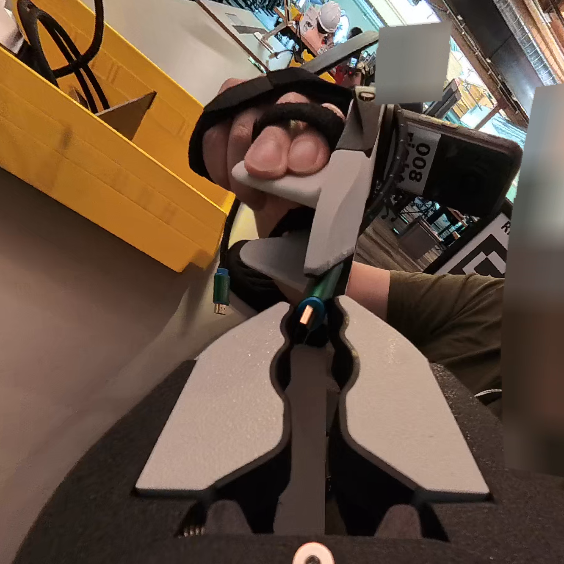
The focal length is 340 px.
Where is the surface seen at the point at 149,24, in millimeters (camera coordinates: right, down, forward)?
(-332, -655, 1042)

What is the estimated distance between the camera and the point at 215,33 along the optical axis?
153.1 centimetres

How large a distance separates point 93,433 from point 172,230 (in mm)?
198

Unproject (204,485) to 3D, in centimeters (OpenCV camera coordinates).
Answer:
(-1.4, 3.8, 6.1)

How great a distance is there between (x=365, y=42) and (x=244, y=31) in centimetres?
135.3

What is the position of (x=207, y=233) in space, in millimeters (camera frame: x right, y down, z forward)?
(-69, -42, 355)

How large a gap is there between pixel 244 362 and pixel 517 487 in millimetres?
68

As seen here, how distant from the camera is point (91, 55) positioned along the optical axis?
1.255 ft

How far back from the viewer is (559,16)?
4.522 m

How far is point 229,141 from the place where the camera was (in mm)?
200

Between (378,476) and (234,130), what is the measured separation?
18.2cm

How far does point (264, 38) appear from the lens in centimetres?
213.4

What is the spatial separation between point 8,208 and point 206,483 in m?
0.354

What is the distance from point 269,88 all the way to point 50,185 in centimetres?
26.2

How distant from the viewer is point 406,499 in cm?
5.6

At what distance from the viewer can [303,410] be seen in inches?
14.61

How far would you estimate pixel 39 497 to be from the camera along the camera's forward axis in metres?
0.197

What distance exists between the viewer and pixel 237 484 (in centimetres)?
6.2
